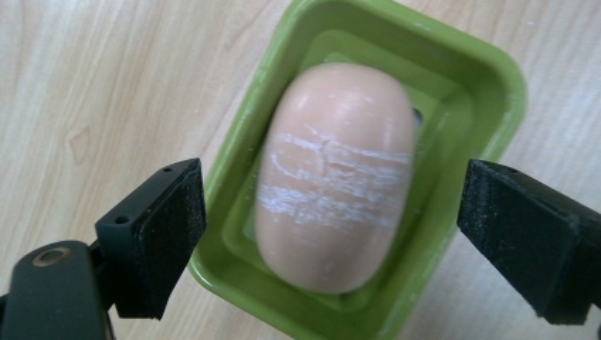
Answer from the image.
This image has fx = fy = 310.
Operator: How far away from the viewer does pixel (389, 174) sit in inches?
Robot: 3.7 in from the camera.
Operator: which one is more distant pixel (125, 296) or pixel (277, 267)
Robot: Pixel (277, 267).
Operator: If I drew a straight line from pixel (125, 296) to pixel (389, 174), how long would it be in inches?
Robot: Roughly 2.9 in.
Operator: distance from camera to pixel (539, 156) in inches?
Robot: Close to 5.3 in.
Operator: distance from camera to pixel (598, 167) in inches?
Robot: Somewhere near 5.2 in.
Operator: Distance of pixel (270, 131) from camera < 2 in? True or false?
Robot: False
